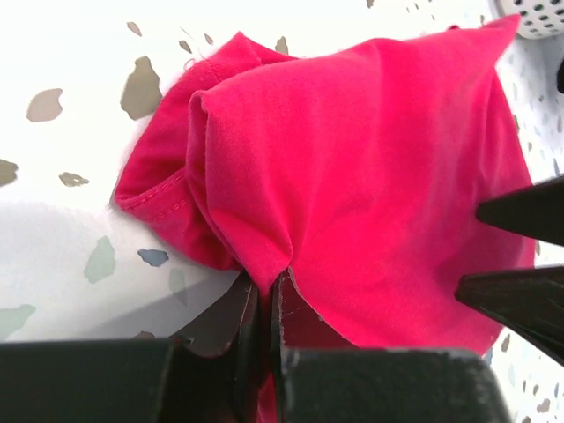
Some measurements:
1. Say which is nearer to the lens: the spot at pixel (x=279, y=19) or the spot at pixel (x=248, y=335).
the spot at pixel (x=248, y=335)
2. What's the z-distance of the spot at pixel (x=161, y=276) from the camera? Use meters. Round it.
0.13 m
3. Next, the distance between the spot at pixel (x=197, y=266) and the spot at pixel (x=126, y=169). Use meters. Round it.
0.05 m
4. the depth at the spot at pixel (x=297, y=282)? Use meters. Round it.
0.15 m
